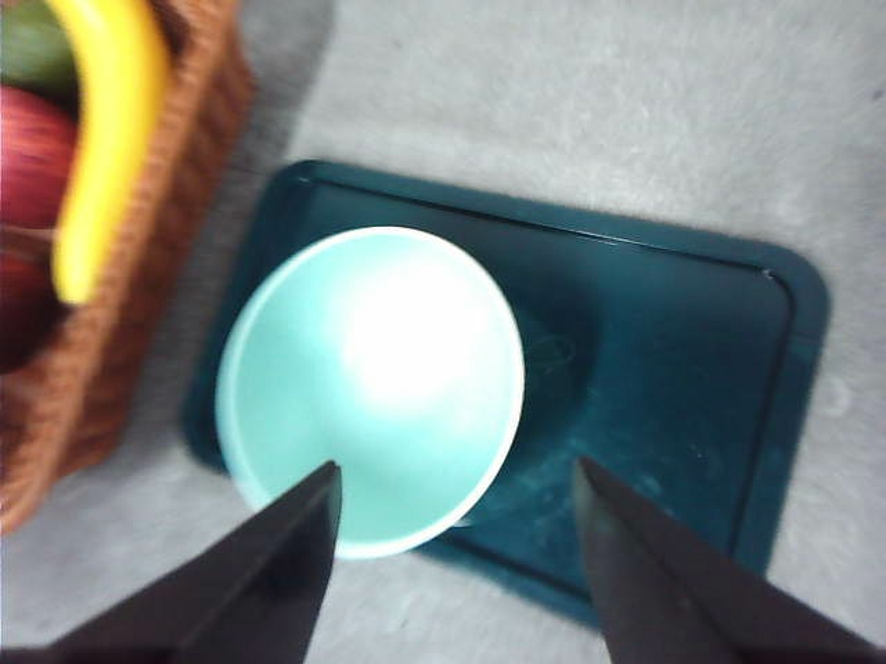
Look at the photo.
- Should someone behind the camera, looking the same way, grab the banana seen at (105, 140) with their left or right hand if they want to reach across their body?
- right
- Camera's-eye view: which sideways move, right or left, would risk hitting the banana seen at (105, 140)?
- left
